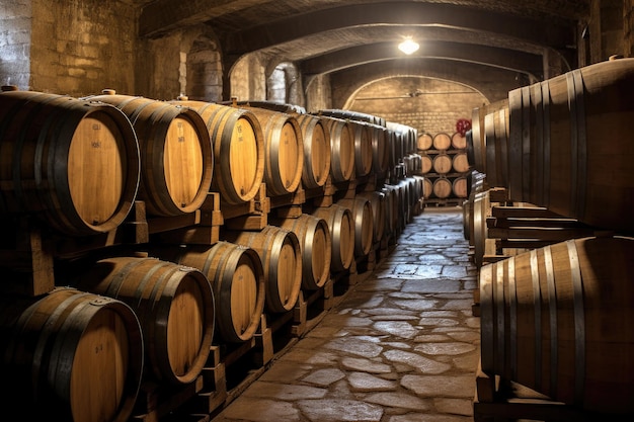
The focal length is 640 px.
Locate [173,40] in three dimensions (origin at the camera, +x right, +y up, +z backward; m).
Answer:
(-2.37, 2.81, -10.57)

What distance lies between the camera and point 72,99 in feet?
8.83

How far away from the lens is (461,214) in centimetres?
1554

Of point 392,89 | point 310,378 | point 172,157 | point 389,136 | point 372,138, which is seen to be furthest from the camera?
point 392,89

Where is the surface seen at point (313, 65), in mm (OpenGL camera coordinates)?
(-94, 3853, -16891)

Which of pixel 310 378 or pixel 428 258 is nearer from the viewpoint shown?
pixel 310 378

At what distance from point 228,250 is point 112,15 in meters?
6.60

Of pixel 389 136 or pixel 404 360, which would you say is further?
pixel 389 136

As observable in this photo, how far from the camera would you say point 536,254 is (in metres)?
2.51

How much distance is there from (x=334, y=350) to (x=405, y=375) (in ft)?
2.50

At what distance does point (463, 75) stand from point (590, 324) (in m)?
17.0

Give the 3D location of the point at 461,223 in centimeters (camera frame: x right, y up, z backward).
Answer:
(305, -26, -1352)

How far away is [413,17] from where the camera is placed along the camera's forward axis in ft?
39.7

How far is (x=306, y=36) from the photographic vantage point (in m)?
12.8

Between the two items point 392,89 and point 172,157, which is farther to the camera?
point 392,89

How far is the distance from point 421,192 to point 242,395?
11.9 metres

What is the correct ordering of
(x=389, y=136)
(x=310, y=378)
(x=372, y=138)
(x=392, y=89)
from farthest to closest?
(x=392, y=89), (x=389, y=136), (x=372, y=138), (x=310, y=378)

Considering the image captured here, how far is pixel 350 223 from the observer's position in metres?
6.72

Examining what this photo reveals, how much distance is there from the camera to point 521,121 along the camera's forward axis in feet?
8.04

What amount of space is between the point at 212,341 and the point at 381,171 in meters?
5.52

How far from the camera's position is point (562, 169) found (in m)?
2.35

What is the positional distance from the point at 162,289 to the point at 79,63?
252 inches

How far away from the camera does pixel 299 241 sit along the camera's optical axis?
5.15 meters
